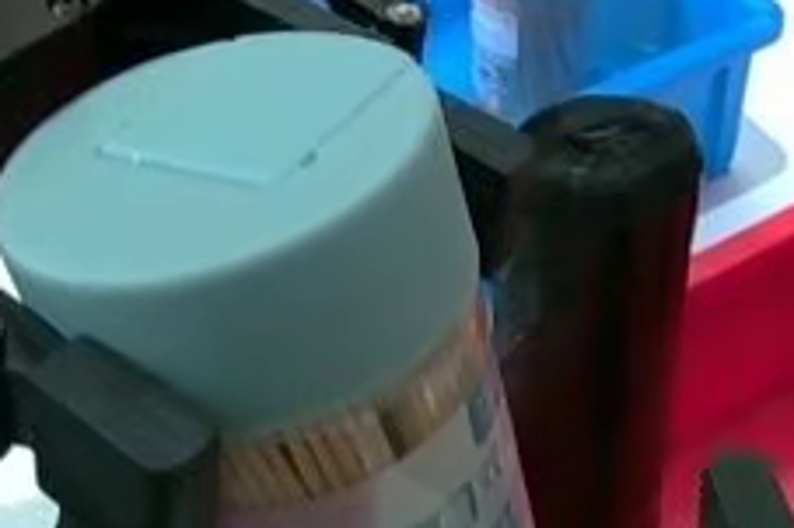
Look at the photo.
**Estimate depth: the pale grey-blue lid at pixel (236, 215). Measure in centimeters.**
That's 13.0 centimeters.

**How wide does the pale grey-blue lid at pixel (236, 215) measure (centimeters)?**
Approximately 4.4 centimeters.

